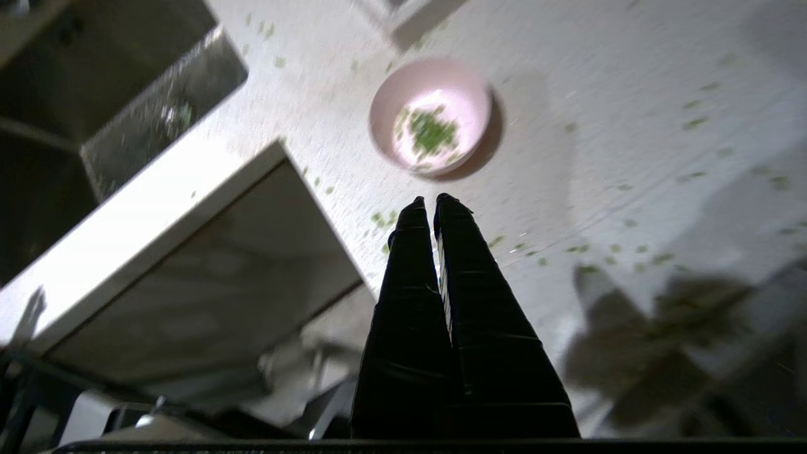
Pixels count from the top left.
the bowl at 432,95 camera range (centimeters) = 42.0
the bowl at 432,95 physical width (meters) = 0.111
